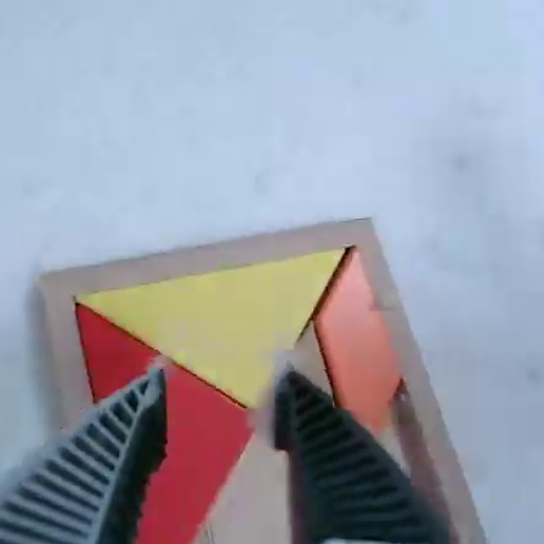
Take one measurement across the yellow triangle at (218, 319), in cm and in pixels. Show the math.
Actual span ~ 4.1 cm
Edge pixels: (210, 271), (233, 397)
Span in pixels = sqrt((233 - 210)**2 + (397 - 271)**2) = 128 px
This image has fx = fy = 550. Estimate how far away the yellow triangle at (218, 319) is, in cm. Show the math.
Distance = focal length * actual span / span in pixels = 550 * 4.1 / 128 = 17.6 cm
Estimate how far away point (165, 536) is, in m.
0.157
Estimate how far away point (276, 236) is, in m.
0.188
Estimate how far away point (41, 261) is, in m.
0.184
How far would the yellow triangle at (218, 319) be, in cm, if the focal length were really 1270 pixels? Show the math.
Distance = focal length * actual span / span in pixels = 1270 * 4.1 / 128 = 40.7 cm
